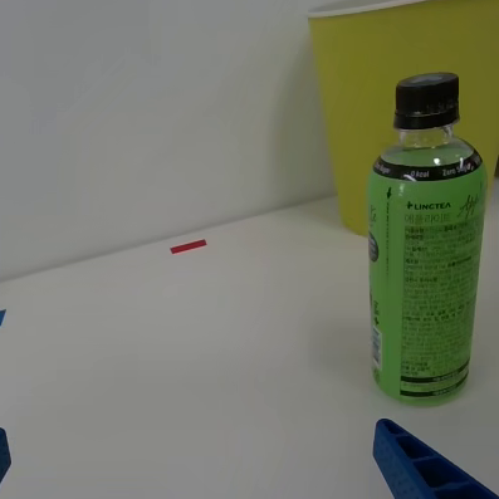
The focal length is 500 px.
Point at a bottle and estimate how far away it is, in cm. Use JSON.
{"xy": [425, 245], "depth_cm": 27.0}
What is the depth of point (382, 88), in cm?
43.9
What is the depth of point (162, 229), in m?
0.657
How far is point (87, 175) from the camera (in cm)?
60.7
